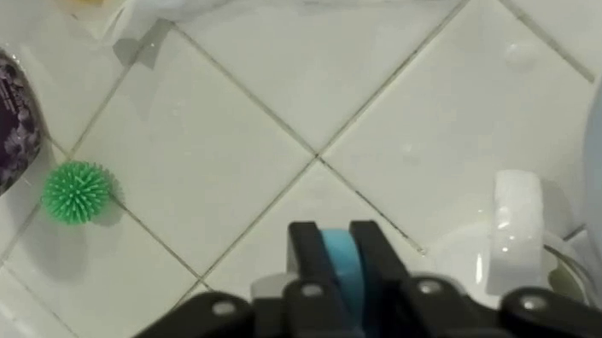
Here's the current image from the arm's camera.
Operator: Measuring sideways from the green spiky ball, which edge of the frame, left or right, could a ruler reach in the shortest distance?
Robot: left
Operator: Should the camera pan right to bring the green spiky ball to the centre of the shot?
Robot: no
